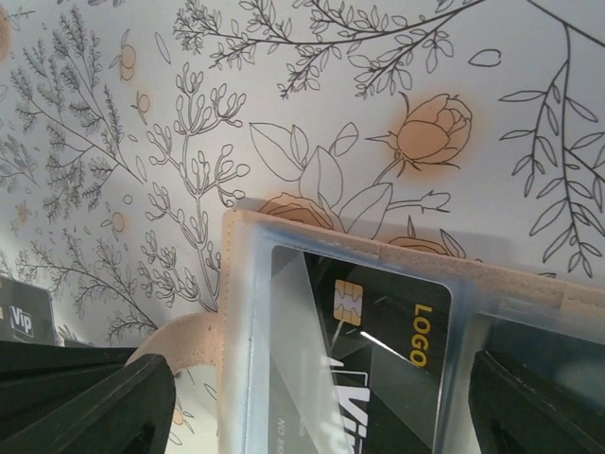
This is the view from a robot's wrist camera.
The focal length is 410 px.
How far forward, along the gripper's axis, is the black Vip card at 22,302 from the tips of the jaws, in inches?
Close to 5.0 inches.
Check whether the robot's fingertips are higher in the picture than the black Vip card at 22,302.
No.
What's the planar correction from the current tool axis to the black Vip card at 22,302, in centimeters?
It's 18.7 centimeters left and 7.4 centimeters down in the gripper's frame.
